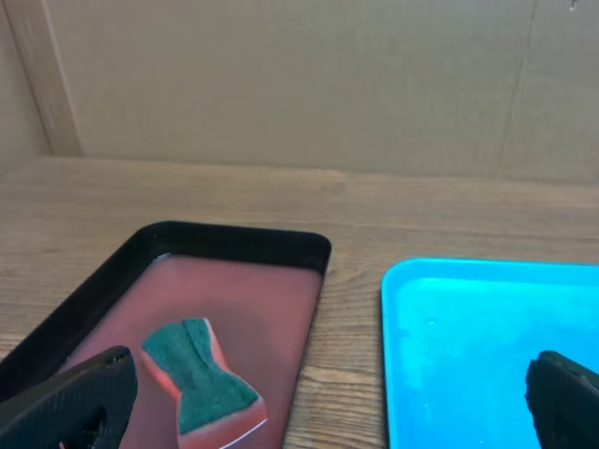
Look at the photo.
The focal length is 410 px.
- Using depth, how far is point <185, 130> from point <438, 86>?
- 39 cm.
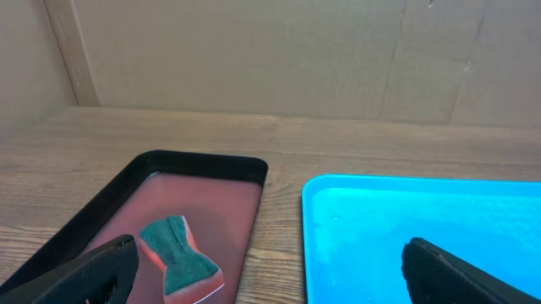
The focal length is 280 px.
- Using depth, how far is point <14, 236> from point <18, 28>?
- 47 cm.
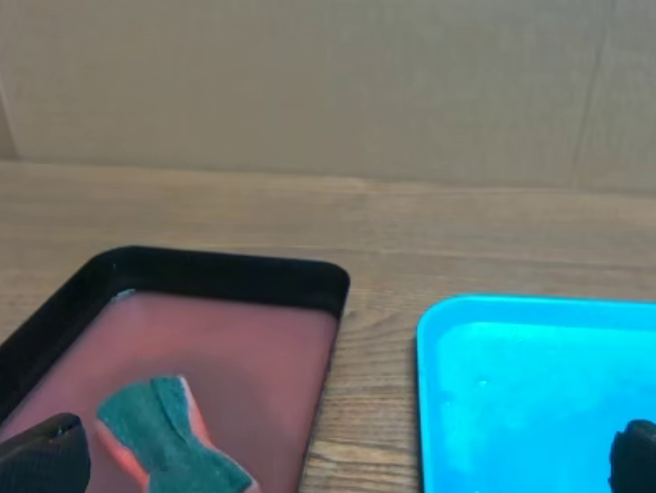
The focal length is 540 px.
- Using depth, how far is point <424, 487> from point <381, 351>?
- 12 cm.
